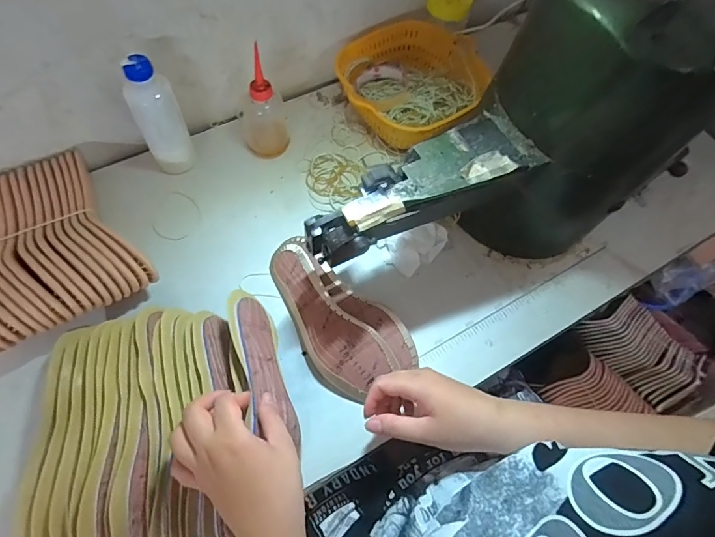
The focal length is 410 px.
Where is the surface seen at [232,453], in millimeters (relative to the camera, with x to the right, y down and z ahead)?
(-101, 149, 334)

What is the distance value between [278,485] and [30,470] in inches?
9.92

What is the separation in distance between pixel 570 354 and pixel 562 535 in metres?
0.934

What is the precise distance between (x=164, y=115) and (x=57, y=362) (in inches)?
12.40

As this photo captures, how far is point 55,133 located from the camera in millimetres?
521

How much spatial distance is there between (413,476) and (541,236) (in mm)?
349

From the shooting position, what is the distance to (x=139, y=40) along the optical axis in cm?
48.1

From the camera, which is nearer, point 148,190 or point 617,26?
point 617,26

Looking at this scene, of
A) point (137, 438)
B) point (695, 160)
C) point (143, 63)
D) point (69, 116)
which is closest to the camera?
point (137, 438)

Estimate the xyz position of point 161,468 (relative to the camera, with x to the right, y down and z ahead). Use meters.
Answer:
(-0.182, 0.186, 0.382)

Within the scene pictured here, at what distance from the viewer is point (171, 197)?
0.578m

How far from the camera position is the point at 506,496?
30.2 cm

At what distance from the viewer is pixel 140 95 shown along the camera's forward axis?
0.473 metres

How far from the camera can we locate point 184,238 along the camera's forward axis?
1.847ft

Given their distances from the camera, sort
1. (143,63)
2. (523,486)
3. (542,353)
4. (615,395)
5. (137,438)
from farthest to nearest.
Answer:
(542,353), (615,395), (143,63), (137,438), (523,486)

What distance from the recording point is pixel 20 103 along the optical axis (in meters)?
0.469

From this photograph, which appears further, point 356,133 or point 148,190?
point 356,133

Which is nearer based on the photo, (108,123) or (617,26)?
(617,26)

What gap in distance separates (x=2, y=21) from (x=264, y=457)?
0.492 m

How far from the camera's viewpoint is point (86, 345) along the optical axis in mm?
448

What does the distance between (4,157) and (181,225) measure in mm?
226

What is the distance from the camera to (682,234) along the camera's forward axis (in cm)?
67.6

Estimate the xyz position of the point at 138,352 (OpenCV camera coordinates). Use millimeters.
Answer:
(-238, 90, 442)
